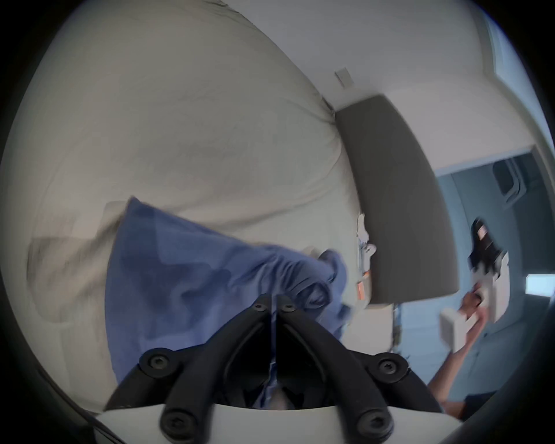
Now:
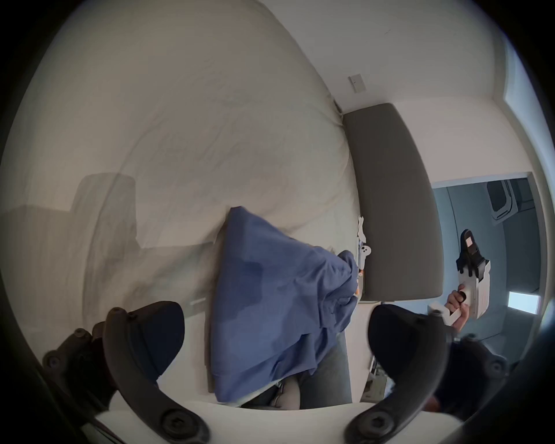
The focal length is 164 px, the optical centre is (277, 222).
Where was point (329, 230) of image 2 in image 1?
[308, 228]
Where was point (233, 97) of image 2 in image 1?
[169, 101]
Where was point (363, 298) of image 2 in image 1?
[373, 301]
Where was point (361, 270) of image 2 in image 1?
[366, 272]
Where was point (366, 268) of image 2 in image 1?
[373, 269]
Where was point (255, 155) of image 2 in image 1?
[187, 150]
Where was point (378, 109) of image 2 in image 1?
[371, 102]
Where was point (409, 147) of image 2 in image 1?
[406, 135]
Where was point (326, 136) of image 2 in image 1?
[306, 130]
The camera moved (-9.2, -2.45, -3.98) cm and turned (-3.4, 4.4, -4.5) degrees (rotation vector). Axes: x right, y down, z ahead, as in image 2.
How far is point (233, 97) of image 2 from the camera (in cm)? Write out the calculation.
In image 1: (169, 101)
Lens distortion: too large to triangulate
Estimated depth ≈ 17.5 cm
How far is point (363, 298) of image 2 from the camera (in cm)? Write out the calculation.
In image 1: (373, 301)
Lens distortion: too large to triangulate
Estimated depth ≈ 79.5 cm
